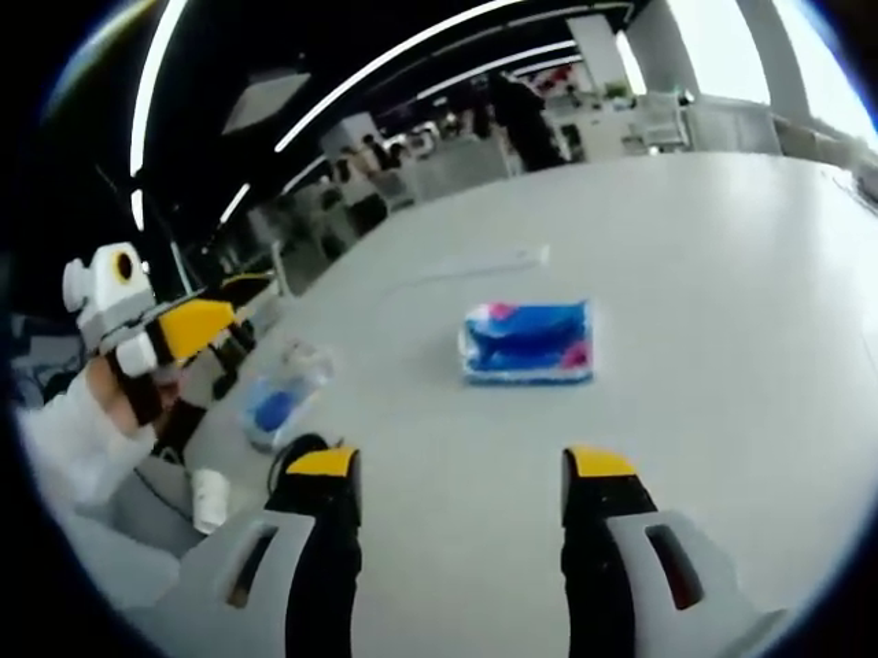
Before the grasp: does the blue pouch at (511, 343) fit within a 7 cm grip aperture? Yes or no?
no

